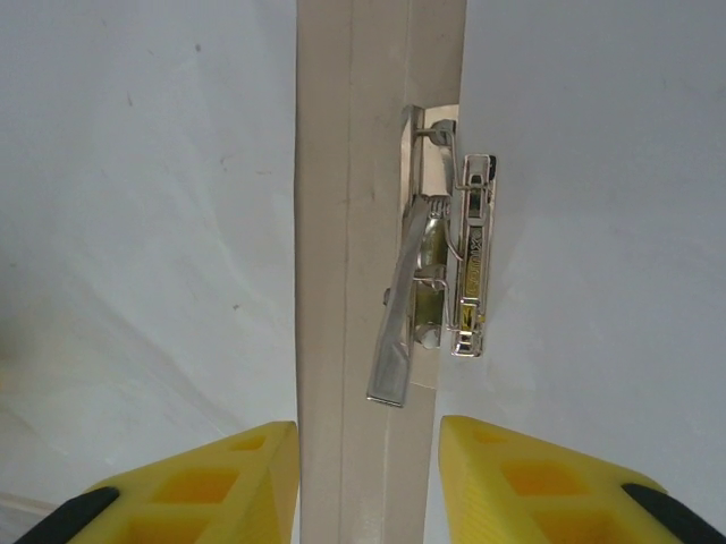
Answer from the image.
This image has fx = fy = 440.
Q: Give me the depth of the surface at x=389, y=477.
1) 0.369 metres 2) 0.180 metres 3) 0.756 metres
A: 2
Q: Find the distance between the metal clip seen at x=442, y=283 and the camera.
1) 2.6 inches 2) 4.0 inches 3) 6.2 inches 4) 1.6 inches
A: 3
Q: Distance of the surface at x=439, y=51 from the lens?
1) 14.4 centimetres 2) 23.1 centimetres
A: 1
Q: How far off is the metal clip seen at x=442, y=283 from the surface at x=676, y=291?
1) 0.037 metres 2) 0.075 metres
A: 2
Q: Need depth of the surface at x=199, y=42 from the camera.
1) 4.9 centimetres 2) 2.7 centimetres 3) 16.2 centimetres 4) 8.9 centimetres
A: 3
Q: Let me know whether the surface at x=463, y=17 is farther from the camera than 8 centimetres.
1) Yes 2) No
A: 1
